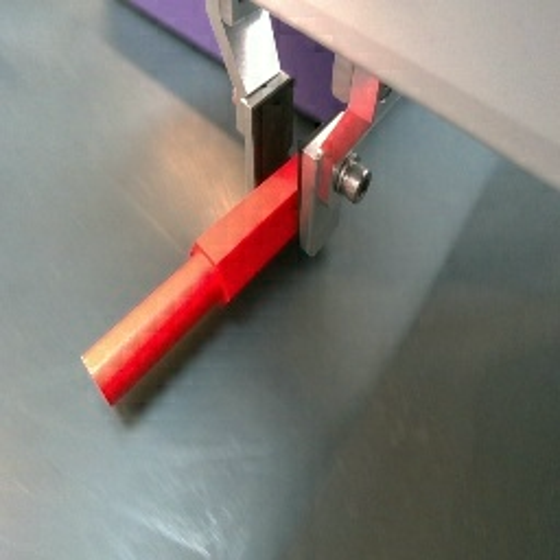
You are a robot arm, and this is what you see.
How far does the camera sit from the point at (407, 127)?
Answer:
Approximately 19.7 cm
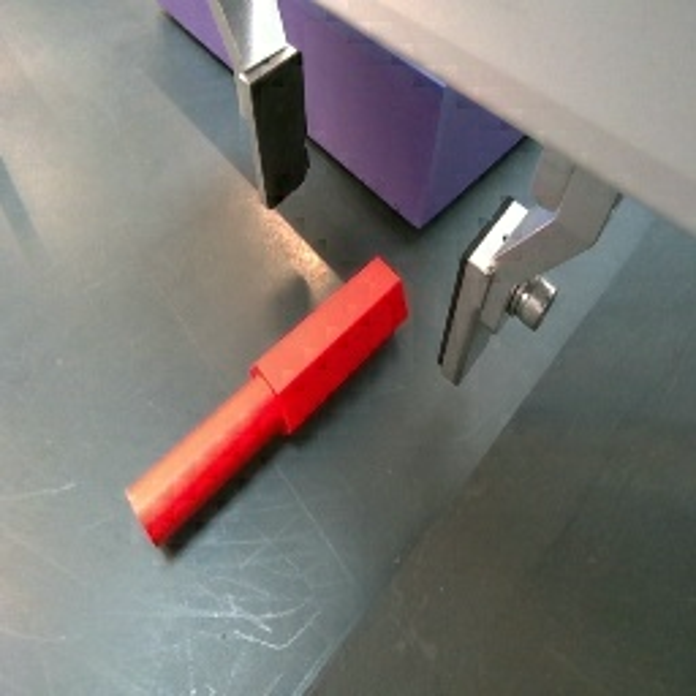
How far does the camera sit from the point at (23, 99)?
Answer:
Approximately 23.1 cm
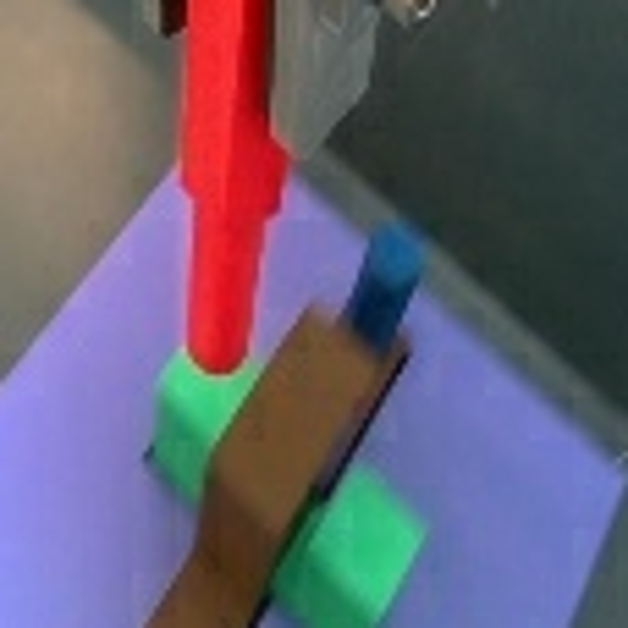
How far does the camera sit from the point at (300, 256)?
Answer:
Approximately 41.4 cm
